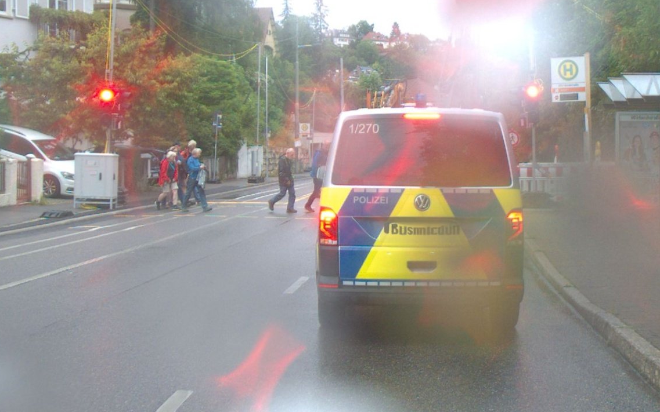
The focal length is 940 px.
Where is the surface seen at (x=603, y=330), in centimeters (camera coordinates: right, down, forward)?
(247, 107, 833)

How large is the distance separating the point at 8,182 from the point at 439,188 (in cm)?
1783

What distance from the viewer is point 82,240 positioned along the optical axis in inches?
654

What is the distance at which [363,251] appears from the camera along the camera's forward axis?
7926 mm

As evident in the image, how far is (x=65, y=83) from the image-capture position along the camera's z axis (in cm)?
3007

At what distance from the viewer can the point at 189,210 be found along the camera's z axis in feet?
79.1

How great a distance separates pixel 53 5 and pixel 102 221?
2538 cm

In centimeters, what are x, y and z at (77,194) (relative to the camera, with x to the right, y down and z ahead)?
(-629, -27, 2400)

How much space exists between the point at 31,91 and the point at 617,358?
26032 mm

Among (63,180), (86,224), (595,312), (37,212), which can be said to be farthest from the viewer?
(63,180)

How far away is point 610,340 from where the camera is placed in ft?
25.9

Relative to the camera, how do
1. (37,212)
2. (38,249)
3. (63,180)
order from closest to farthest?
(38,249) < (37,212) < (63,180)

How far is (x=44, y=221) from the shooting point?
800 inches

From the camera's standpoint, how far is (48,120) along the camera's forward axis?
30384mm

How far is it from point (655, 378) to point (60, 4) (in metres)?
38.5

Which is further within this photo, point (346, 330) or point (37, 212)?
point (37, 212)

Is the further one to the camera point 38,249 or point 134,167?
point 134,167

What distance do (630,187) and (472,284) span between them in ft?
42.1

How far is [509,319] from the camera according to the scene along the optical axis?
7.84 metres

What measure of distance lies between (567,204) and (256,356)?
17957mm

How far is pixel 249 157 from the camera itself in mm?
49864

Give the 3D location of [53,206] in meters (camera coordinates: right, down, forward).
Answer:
(-7.16, 0.00, 25.02)

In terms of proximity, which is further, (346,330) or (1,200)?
(1,200)
